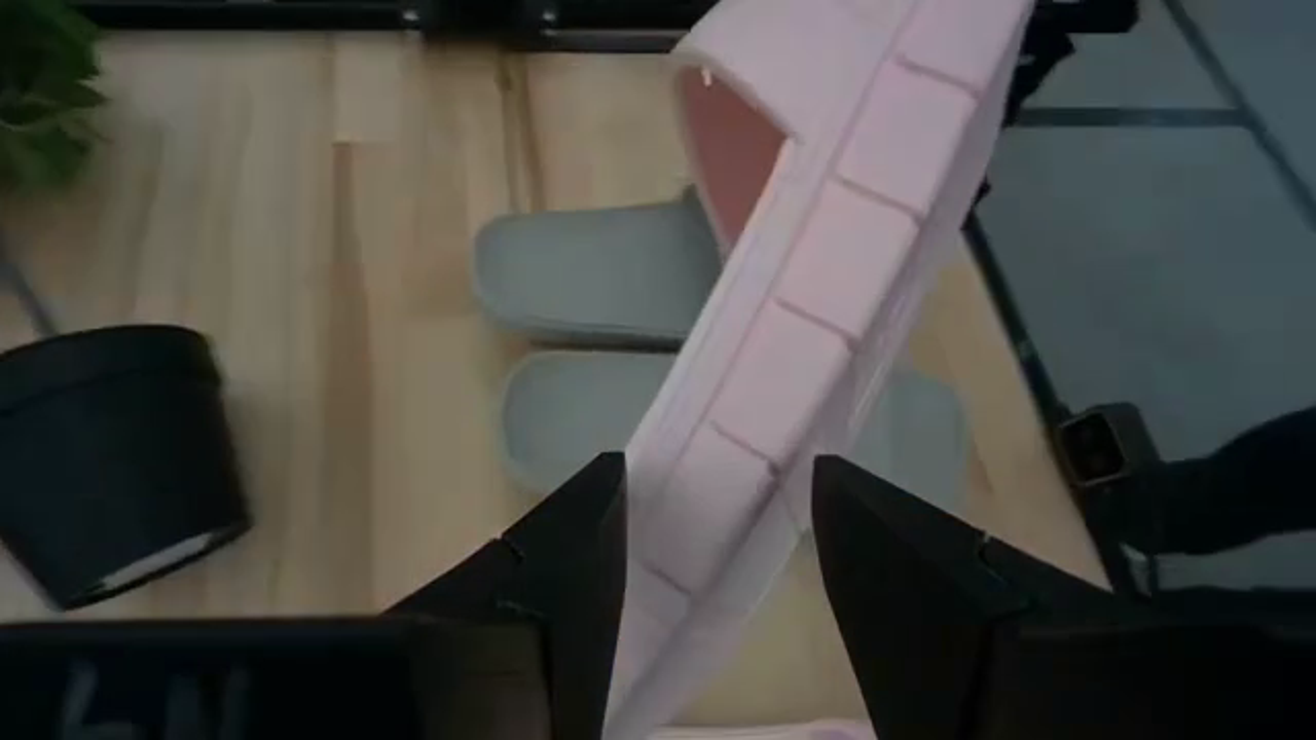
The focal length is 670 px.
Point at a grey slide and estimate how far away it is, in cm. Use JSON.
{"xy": [578, 397], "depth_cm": 34.8}
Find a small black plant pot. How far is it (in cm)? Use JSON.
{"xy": [120, 482], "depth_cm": 28.6}
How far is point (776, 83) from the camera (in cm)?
12.3
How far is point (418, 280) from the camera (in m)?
0.45
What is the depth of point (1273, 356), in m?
1.68
